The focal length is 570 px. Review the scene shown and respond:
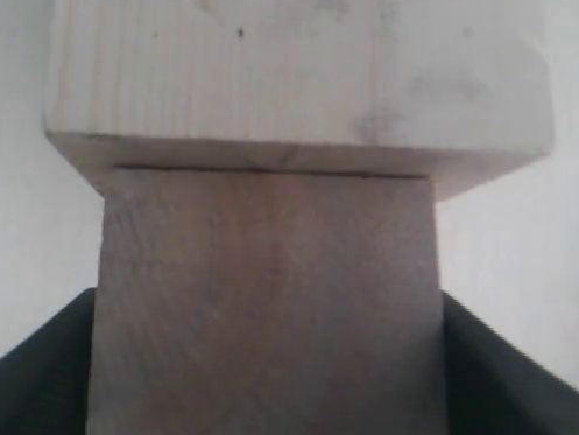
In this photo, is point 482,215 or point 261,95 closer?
point 261,95

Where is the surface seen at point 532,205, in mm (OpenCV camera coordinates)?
(71, -4, 172)

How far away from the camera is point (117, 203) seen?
0.088 metres

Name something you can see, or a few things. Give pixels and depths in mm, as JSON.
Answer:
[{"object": "largest cube", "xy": [297, 29], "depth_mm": 79}]

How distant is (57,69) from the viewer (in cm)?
7.4

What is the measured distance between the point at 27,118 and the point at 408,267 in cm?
12.0

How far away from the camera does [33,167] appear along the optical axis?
157 mm

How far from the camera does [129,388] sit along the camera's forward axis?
0.283ft

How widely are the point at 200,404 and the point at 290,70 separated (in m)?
0.046

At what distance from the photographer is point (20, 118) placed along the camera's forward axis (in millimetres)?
159

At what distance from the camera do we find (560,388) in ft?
0.261

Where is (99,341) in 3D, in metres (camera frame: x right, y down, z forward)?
(-0.028, 0.018, 0.087)

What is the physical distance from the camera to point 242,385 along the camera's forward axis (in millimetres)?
86

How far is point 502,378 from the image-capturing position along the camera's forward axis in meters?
0.081

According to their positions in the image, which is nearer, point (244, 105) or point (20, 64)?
point (244, 105)

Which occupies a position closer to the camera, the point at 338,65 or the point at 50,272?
the point at 338,65
